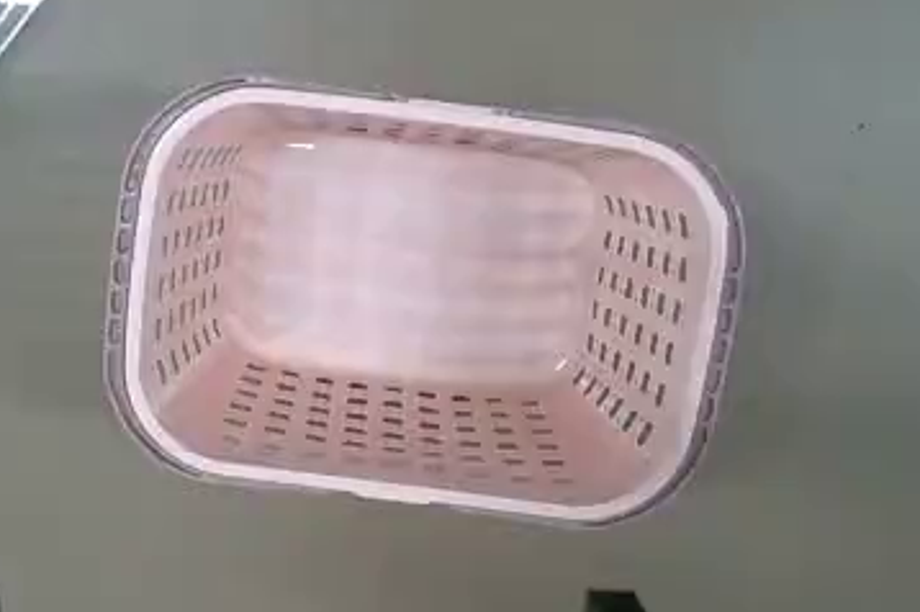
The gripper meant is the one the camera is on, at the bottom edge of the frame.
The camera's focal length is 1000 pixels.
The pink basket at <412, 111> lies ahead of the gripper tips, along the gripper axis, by 33.1 centimetres.
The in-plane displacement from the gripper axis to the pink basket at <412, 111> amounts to 3.1 centimetres to the right and 9.0 centimetres up.
